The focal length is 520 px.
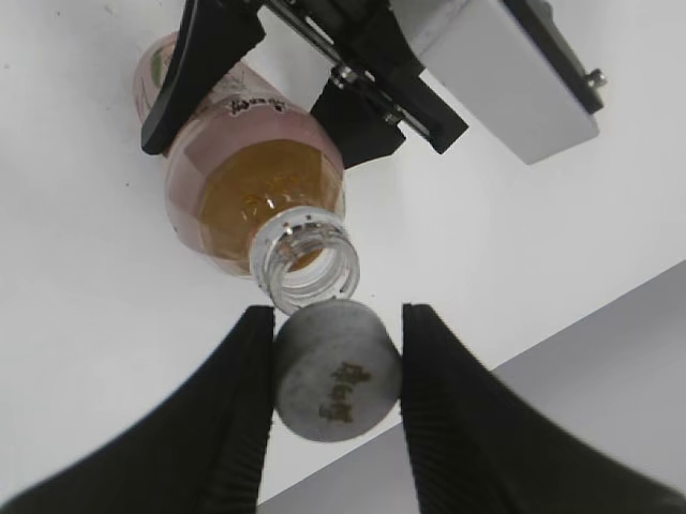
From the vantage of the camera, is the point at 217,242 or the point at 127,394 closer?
the point at 217,242

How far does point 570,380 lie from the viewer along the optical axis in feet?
1.783

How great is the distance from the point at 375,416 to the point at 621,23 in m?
0.421

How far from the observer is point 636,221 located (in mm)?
532

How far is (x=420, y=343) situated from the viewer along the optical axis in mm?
99

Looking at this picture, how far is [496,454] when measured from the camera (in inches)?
2.63

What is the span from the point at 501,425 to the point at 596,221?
486 millimetres

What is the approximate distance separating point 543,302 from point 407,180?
229mm

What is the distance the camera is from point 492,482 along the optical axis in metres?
0.060

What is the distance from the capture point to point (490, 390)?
84 mm

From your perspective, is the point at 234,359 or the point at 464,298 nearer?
the point at 234,359

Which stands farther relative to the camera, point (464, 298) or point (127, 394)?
point (464, 298)

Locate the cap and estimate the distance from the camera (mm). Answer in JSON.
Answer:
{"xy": [338, 371], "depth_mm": 109}

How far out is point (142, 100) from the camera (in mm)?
271

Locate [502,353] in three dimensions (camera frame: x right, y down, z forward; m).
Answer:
(0.159, 0.118, 0.537)

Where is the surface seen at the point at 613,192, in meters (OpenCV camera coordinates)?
(0.252, -0.043, 0.499)

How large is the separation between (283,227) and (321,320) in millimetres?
34

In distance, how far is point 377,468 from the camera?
525mm
